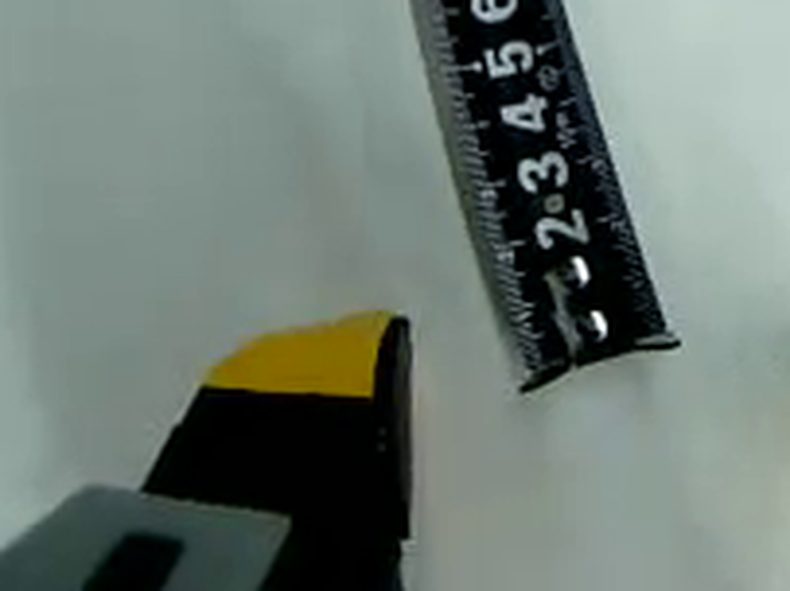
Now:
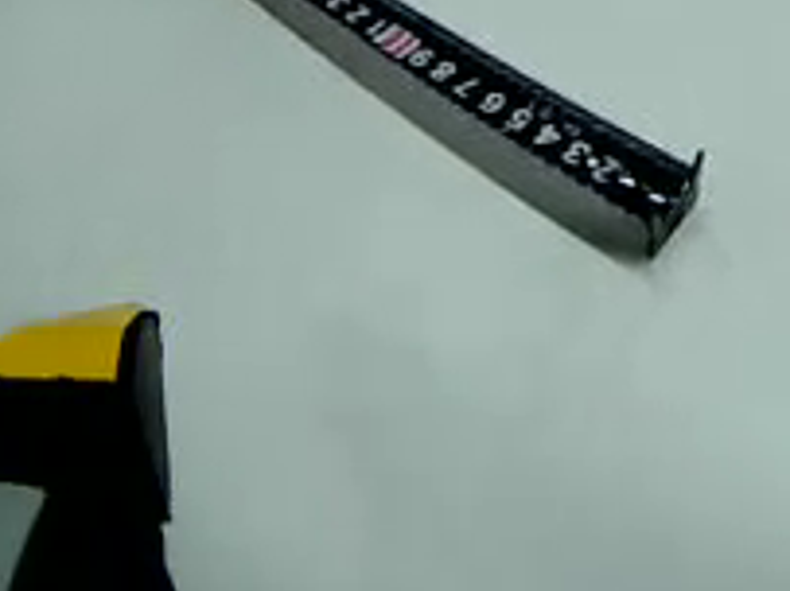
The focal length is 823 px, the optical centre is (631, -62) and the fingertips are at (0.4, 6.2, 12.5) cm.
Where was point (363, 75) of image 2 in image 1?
out of view
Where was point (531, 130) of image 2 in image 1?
[493, 24]
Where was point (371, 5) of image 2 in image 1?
out of view
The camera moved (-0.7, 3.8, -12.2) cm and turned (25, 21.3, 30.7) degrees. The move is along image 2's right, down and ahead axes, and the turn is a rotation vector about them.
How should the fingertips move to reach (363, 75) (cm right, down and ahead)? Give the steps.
In image 1: out of view, so can't triangulate
Depth by eye ≈ 24.4 cm
Right of the camera ≈ -8.3 cm
Down from the camera ≈ 4.3 cm
From the fingertips = (right, down, depth) - fingertips = (-8.3, 4.3, 24.4) - (0.4, 6.2, 12.5) = (-8.7, -1.9, 11.9) cm
Would closing now pinch that exact spot? no
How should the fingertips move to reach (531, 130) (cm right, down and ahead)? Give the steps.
In image 1: (493, 24)
Lens distortion: small
Corrected for the turn = (493, 24) rotated by (-25, -21.3, -30.7) degrees = (297, 648)
Disparity in y = 648 - 130 = 518 px
Pixels from centre = 648 - (-62) = 710 px
Depth = (focal length · move down - pixels from centre · move ahead) / disparity = (823 · 3.8 - 710 · (-12.2)) / 518 = (3127.4 - (-8662)) / 518 = 11789.4 / 518 = 22.8 cm
Right of the camera = (x - centre x) · depth / focal length = (531 - 631) · 22.8 / 823 = -2.8 cm
Down from the camera = (y - centre y) · depth / focal length = (130 - (-62)) · 22.8 / 823 = 5.3 cm
From the fingertips = (right, down, depth) - fingertips = (-2.8, 5.3, 22.8) - (0.4, 6.2, 12.5) = (-3.2, -0.9, 10.3) cm
Would closing now pinch that exact spot? no
